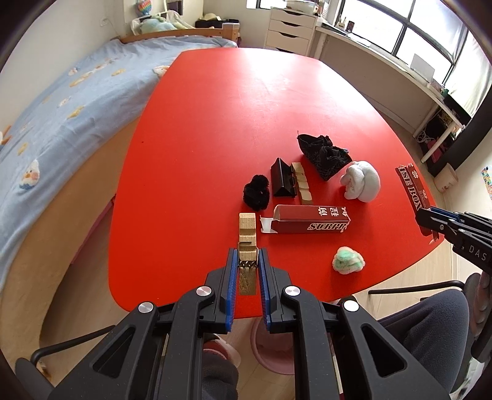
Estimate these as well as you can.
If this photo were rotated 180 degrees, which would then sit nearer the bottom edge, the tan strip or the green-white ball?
the tan strip
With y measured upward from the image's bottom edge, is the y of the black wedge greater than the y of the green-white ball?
yes
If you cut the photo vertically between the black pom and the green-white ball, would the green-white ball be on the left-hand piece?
no
